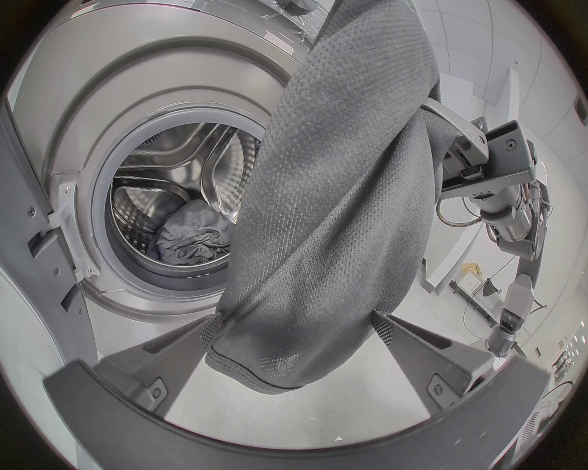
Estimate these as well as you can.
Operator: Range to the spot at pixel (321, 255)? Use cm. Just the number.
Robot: 7.8
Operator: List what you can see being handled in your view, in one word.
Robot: Fabric
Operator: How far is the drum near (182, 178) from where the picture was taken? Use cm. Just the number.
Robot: 37.4
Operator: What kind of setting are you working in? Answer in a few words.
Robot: A bright, white indoor room
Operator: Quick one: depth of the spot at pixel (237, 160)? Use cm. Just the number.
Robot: 48.3
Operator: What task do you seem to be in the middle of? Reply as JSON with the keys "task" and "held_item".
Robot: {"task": "loading or unloading a washing machine", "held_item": "grey textured cloth"}
